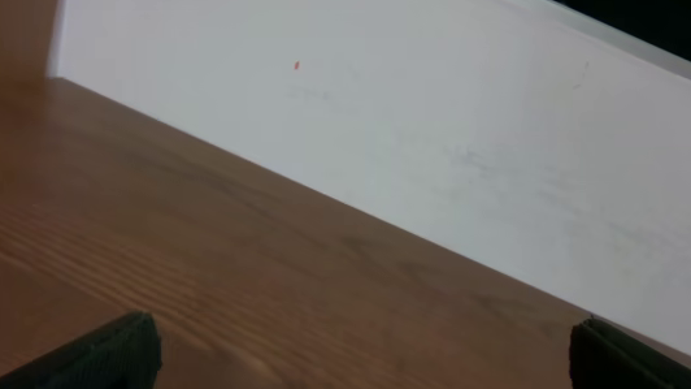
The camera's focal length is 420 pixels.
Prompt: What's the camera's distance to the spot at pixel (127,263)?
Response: Close to 39.4 cm.

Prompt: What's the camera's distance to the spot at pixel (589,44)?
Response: Close to 51.4 cm.

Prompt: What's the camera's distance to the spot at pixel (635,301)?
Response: Close to 63.0 cm.

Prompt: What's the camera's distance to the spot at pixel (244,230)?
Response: Close to 50.3 cm.

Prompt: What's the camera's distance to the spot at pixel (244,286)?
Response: Close to 42.3 cm.

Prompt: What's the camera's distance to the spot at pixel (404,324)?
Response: Close to 45.9 cm.

